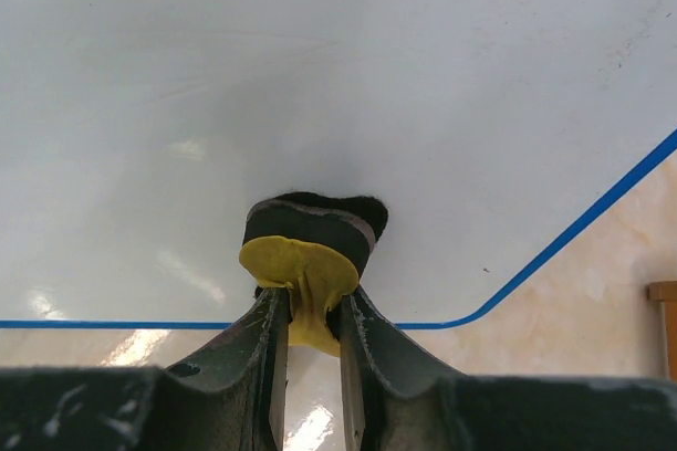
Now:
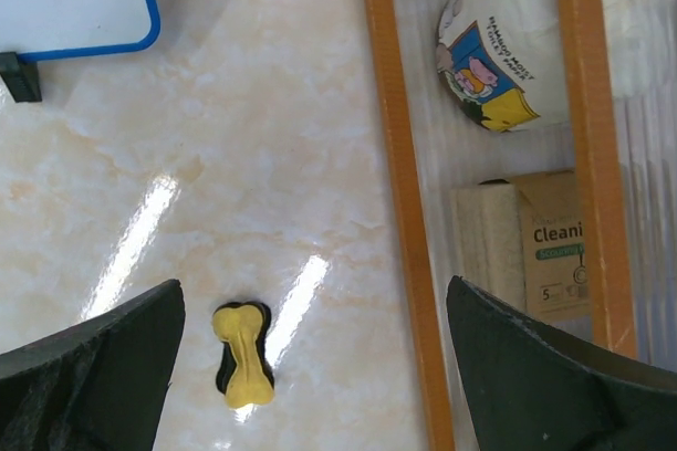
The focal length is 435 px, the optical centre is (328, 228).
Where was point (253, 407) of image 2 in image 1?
out of view
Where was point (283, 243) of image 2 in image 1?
out of view
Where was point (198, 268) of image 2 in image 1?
out of view
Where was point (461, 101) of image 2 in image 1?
out of view
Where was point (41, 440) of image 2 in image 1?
on the gripper
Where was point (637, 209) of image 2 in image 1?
out of view
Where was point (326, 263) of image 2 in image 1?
out of view
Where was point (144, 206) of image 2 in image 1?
out of view
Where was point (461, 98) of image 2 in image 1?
out of view
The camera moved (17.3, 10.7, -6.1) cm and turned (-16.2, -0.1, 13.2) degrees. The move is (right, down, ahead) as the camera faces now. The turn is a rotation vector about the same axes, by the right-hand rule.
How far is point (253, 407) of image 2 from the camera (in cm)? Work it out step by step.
Match in image 1: out of view, so can't triangulate
Estimated depth ≈ 33.0 cm
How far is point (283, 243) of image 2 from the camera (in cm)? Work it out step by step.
Match in image 1: out of view, so can't triangulate
Estimated depth ≈ 32.8 cm
